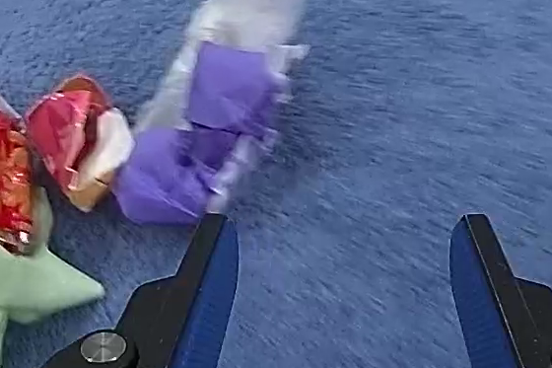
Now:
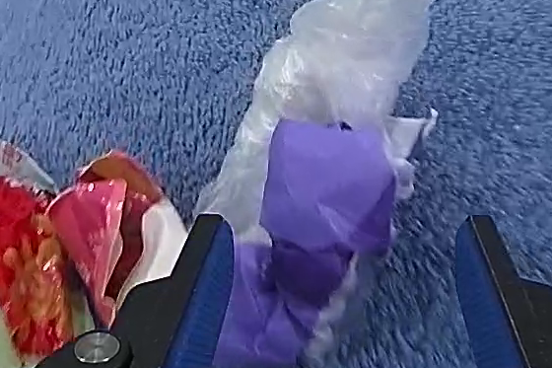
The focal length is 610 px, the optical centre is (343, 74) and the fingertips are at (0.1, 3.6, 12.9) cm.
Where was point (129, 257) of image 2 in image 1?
[86, 148]
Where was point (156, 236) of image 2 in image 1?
[108, 133]
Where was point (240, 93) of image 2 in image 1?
[175, 45]
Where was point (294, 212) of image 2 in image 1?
[205, 103]
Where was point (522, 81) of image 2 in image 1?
[378, 40]
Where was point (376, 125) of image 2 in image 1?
[266, 55]
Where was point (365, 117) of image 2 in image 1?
[259, 49]
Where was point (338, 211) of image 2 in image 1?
[234, 101]
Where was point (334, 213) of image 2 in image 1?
[231, 102]
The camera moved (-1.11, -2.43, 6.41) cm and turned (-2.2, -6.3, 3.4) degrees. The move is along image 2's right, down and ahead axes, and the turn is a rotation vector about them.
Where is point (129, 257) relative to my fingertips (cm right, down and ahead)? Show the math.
Same point in image 1: (86, 148)
Lens distortion: noticeable, but triangulation still works here
Without the rotation = (86, 148) rotated by (2.2, 6.3, -3.4) degrees = (167, 134)
Shift in y = 134 - 257 = -123 px
Pixels from centre = 134 - 74 = 60 px
Depth = (focal length × move down - pixels from centre × move ahead) / shift = (610 × (-2.43) - 60 × 6.41) / (-123) = (-1482.3 - 384.6) / (-123) = -1866.9 / (-123) = 15.2 cm
Right of the camera ≈ -5.7 cm
Down from the camera ≈ 4.9 cm
From the fingertips = (right, down, depth) - fingertips = (-5.7, 4.9, 15.2) - (0.1, 3.6, 12.9) = (-5.8, 1.3, 2.3) cm
Between the fingers? no
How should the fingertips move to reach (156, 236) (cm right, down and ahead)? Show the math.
Same point in image 1: (108, 133)
Lens distortion: noticeable, but triangulation still works here
Without the rotation = (108, 133) rotated by (2.2, 6.3, -3.4) degrees = (186, 119)
Shift in y = 119 - 236 = -117 px
Pixels from centre = 119 - 74 = 45 px
Depth = (focal length × move down - pixels from centre × move ahead) / shift = (610 × (-2.43) - 45 × 6.41) / (-117) = (-1482.3 - 288.45) / (-117) = -1770.75 / (-117) = 15.1 cm
Right of the camera ≈ -4.9 cm
Down from the camera ≈ 4.2 cm
From the fingertips = (right, down, depth) - fingertips = (-4.9, 4.2, 15.1) - (0.1, 3.6, 12.9) = (-5.0, 0.6, 2.2) cm
Between the fingers? no
